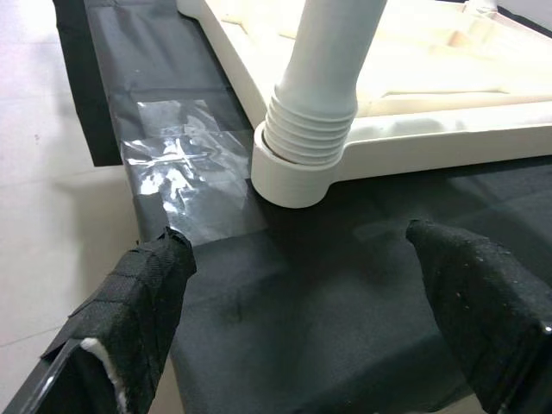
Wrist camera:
Q: distance from camera to the spot at pixel (323, 133)? A rough figure will do.
A: ~190 mm
Q: What's the camera depth reading for the spot at pixel (274, 178)? A rough figure will do.
A: ~218 mm
Q: how far away is the spot at pixel (151, 84) from the spot at pixel (274, 178)
A rough figure will do.
A: ~172 mm
Q: Camera-to-spot at pixel (151, 84) range? A rough figure will do.
A: ~312 mm
Q: What distance is the spot at pixel (173, 331) from the camera at? A rough figure will do.
A: ~91 mm
